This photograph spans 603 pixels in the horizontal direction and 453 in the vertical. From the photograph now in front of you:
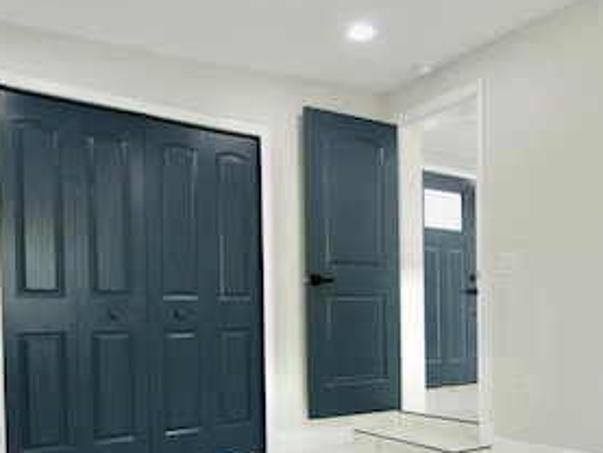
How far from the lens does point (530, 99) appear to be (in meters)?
3.61

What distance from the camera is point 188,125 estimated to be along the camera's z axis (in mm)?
3941

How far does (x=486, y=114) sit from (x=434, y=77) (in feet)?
1.88

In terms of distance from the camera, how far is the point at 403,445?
379 cm

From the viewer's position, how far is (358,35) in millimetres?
3712

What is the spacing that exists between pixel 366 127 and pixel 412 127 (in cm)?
35

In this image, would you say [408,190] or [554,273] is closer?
[554,273]

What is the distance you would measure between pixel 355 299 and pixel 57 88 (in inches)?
86.6

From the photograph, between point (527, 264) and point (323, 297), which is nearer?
point (527, 264)

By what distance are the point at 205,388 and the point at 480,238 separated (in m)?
1.89

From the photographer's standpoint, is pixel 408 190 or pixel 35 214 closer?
pixel 35 214

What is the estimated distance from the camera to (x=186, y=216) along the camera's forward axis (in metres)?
3.84

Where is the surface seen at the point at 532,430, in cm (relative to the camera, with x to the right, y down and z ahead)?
(129, 114, 335)

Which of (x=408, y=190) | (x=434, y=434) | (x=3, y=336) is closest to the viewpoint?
(x=3, y=336)

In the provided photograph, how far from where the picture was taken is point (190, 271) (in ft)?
12.5

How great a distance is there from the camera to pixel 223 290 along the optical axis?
3897mm

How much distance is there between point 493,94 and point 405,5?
829 mm

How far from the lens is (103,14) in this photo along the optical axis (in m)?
3.40

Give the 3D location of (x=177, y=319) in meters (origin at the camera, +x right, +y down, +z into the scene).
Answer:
(-0.73, 0.56, 3.71)

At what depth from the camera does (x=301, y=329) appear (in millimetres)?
4128

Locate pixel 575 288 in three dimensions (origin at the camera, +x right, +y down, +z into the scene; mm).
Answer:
(1439, 335, 3244)

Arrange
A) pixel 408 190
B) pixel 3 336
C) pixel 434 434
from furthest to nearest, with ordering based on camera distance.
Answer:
pixel 408 190 → pixel 434 434 → pixel 3 336

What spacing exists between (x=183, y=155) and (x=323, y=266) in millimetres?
1126
